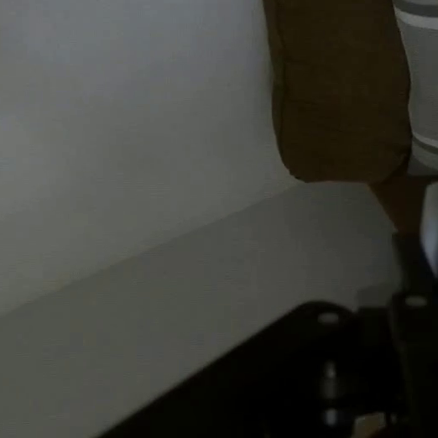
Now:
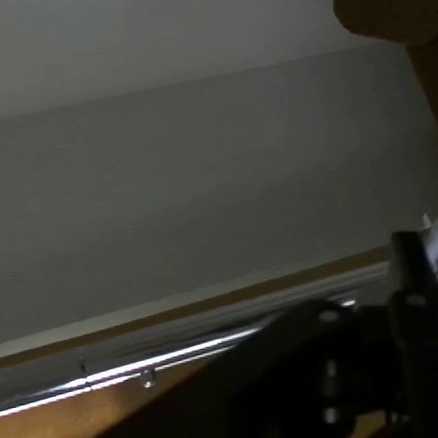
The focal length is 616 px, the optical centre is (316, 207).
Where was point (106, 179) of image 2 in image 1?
[77, 380]
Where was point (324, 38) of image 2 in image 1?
[282, 179]
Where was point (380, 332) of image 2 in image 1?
on the gripper
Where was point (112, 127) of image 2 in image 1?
[78, 319]
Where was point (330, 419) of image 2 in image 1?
on the gripper
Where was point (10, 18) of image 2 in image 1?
out of view
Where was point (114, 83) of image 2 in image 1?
[73, 273]
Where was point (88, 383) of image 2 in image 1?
out of view
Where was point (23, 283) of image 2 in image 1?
out of view
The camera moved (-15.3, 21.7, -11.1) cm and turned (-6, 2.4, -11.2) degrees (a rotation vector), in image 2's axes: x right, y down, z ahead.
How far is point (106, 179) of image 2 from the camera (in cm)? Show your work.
Match in image 1: (77, 380)
Lens distortion: small
With the camera's turn undone = (77, 380) rotated by (6, -2.4, 11.2) degrees = (29, 263)
Disparity in y = 263 − 179 = 84 px
Pixels from centre = 263 − 207 = 56 px
Depth = (focal length × move down − pixels from centre × move ahead) / disparity = (616 × 21.7 − 56 × (-11.1)) / 84 = (13367.2 − (-621.6)) / 84 = 13988.8 / 84 = 166.5 cm
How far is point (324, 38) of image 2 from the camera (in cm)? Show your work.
Match in image 1: (282, 179)
Lens distortion: small
With the camera's turn undone = (282, 179) rotated by (6, -2.4, 11.2) degrees = (268, 105)
Disparity in y = 105 − 38 = 67 px
Pixels from centre = 105 − 207 = -102 px
Depth = (focal length × move down − pixels from centre × move ahead) / disparity = (616 × 21.7 − (-102) × (-11.1)) / 67 = (13367.2 − 1132.2) / 67 = 12235 / 67 = 182.6 cm
